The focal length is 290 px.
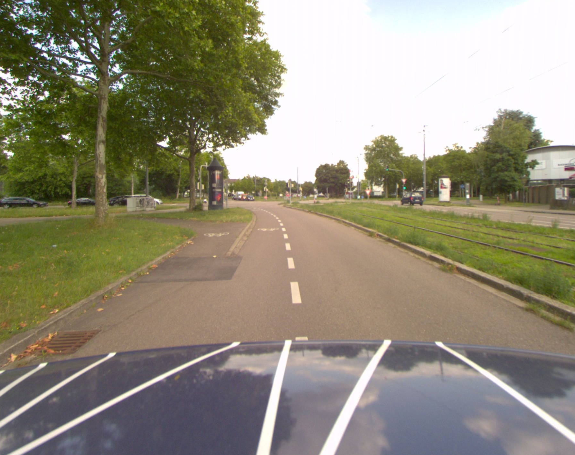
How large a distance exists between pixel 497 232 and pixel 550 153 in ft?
183

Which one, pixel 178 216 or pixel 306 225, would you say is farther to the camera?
pixel 178 216

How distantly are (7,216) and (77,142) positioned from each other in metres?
9.37

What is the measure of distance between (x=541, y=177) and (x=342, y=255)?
6353 centimetres

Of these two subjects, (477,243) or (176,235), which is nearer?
(477,243)

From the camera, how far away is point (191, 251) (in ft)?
28.2

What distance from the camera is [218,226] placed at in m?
14.2

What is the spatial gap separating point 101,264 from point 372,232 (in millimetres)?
8532

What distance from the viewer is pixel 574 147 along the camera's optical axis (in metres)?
48.0

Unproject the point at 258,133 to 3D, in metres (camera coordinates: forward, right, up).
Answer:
(21.23, -2.18, 7.00)

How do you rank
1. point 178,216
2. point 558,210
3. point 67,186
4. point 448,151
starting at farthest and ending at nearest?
point 448,151, point 67,186, point 558,210, point 178,216

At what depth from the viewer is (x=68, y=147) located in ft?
49.3

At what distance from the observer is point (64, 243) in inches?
341

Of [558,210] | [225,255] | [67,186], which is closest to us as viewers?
[225,255]

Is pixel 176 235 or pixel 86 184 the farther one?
pixel 86 184

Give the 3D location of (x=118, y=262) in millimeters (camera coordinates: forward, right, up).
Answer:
(6780, -3827, -755)

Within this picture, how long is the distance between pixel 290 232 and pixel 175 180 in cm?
6136

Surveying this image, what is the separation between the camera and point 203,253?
27.3ft

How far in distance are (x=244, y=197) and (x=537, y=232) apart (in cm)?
7116

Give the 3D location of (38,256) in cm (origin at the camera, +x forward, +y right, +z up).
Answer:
(696, -581, -64)

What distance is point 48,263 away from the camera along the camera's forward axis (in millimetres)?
6362

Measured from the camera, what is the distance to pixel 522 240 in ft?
32.3

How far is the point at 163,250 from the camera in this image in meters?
8.08
